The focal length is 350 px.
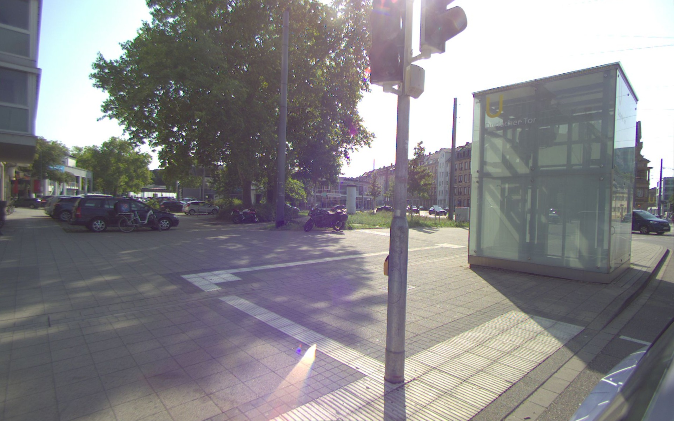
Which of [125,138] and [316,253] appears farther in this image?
[125,138]

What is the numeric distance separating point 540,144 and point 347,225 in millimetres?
10966

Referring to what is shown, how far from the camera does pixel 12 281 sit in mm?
5819

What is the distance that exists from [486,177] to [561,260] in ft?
7.72

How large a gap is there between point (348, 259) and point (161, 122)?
16875mm

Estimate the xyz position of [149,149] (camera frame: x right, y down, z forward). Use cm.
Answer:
(-1551, -467, 2958)

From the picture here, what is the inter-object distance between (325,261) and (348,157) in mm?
25611

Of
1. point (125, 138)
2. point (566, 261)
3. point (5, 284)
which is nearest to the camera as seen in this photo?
point (5, 284)

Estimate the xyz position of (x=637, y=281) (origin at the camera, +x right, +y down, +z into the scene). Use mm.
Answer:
(5925, 1395, 6765)

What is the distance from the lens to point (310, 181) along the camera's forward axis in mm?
19168

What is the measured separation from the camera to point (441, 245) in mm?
12788

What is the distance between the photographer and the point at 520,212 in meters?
8.42

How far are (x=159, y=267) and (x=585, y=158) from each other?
900 centimetres

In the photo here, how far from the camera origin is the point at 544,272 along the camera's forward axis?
7.56 m

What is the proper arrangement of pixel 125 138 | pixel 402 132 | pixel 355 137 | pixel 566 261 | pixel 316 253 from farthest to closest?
pixel 355 137
pixel 125 138
pixel 316 253
pixel 566 261
pixel 402 132

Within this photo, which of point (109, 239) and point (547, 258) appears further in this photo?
point (109, 239)

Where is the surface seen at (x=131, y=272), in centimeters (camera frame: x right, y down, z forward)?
(-395, 124, 685)

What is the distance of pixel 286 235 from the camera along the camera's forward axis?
538 inches

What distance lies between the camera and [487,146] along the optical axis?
27.7ft

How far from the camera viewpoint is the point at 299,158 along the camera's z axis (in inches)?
718

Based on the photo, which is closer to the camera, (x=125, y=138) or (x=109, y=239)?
(x=109, y=239)

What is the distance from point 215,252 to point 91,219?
8.67 meters

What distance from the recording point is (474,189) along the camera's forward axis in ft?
28.4
